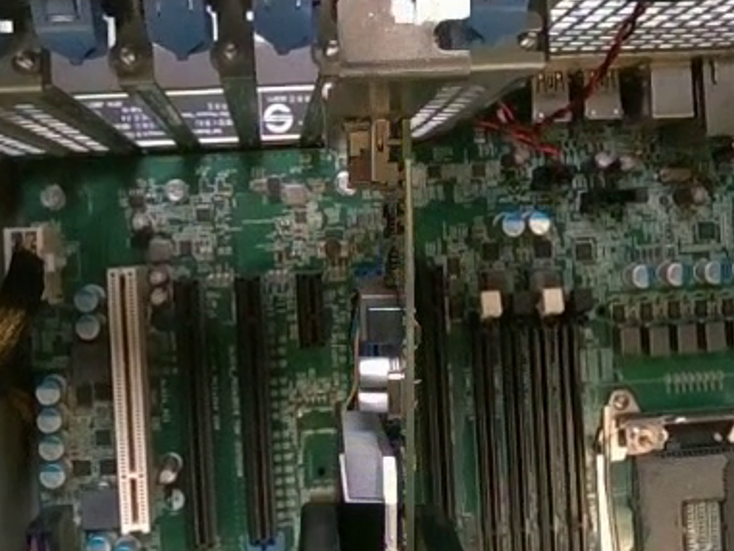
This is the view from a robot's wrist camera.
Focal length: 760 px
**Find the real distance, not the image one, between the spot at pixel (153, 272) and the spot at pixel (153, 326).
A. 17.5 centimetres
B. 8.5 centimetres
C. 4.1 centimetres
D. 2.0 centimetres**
D

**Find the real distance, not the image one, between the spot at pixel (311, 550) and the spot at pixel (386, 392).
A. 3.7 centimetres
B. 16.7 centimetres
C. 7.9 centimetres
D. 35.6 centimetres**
A

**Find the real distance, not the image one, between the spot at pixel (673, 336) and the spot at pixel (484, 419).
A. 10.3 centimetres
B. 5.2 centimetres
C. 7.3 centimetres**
C

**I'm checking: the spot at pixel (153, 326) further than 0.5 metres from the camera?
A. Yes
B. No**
B

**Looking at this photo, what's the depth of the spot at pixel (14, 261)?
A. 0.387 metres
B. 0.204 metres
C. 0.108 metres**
B

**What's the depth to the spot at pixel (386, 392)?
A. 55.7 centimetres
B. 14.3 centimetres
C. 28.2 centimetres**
B

